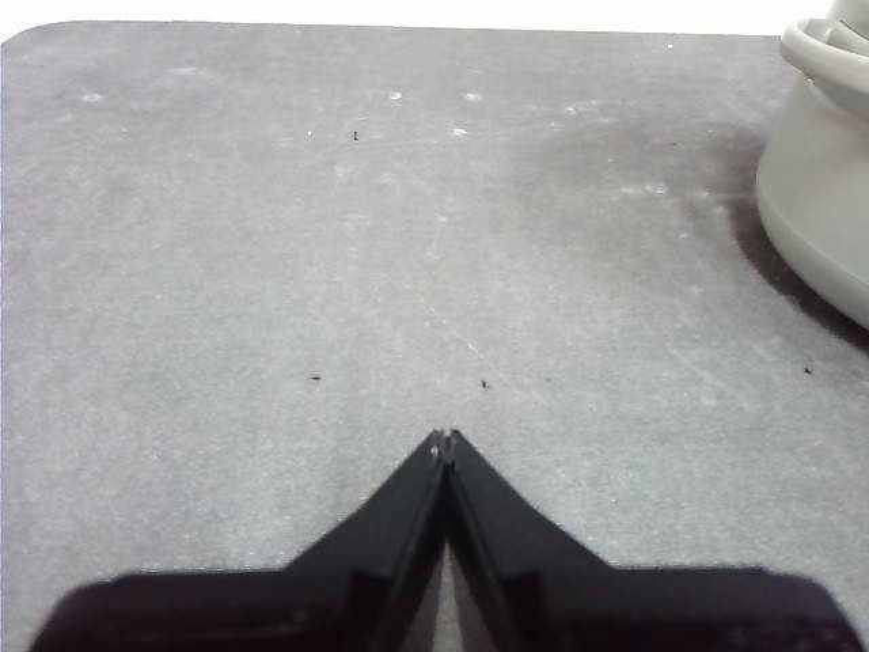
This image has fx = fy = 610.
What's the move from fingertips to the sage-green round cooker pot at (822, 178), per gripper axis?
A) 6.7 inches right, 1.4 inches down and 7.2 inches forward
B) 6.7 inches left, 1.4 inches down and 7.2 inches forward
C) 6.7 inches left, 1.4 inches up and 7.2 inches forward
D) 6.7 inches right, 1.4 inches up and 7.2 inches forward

D

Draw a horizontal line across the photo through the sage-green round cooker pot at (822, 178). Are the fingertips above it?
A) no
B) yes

A

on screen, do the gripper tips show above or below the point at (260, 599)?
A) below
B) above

B

